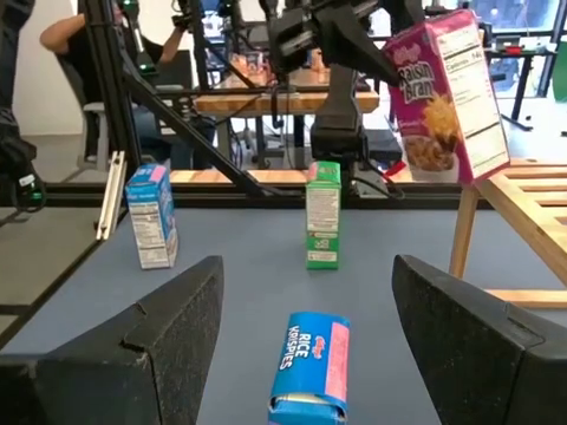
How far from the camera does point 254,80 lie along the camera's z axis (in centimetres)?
183.2

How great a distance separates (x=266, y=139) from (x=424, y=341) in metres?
2.930

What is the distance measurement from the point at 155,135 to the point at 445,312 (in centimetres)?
189.6

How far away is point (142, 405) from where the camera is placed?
0.055 m

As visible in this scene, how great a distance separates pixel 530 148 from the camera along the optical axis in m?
3.076

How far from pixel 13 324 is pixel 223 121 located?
1367 mm

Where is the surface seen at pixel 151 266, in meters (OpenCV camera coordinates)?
(-0.175, 0.071, 0.504)

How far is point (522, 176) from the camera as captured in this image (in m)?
0.329

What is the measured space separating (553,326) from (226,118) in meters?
1.696

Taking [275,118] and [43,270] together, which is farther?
[275,118]

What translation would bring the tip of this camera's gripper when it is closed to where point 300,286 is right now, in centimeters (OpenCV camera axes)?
(1.2, 7.3, 36.0)

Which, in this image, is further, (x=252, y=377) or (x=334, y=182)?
(x=334, y=182)

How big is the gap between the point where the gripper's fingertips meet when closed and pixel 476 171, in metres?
0.224

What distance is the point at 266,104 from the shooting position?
1.619 meters

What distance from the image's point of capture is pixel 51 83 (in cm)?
358.0

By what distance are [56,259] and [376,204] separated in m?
0.509

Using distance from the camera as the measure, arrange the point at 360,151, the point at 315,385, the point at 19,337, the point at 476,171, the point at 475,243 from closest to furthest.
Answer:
the point at 315,385, the point at 476,171, the point at 19,337, the point at 475,243, the point at 360,151

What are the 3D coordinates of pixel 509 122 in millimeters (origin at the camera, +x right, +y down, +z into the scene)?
(2182, -873, 3679)

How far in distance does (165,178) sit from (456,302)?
46.9 centimetres

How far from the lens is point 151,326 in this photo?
6.5cm

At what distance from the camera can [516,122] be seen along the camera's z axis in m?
3.632

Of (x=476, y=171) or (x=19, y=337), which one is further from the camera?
(x=19, y=337)

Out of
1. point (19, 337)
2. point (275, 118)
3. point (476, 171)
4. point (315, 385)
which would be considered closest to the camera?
point (315, 385)

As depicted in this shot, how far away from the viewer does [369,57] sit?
12.53 inches

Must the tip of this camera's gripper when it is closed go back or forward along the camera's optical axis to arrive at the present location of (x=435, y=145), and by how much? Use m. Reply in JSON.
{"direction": "forward", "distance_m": 0.198}

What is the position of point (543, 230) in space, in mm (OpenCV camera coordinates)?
(166, 12, 244)

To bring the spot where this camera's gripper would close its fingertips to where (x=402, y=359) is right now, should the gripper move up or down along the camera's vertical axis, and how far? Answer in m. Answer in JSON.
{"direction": "down", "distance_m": 0.122}
